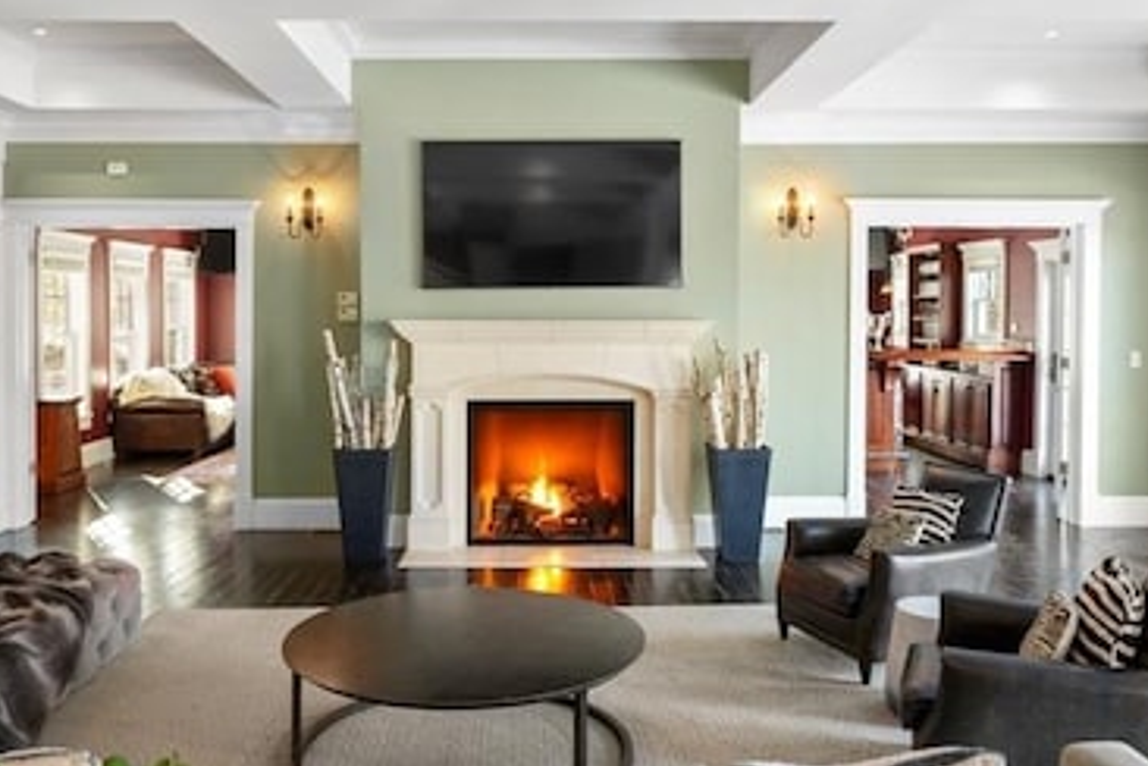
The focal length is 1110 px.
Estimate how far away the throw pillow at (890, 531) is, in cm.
444.5
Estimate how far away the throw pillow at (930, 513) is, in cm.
444.9
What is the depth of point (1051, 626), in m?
3.021
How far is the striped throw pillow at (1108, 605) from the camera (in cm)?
288.7
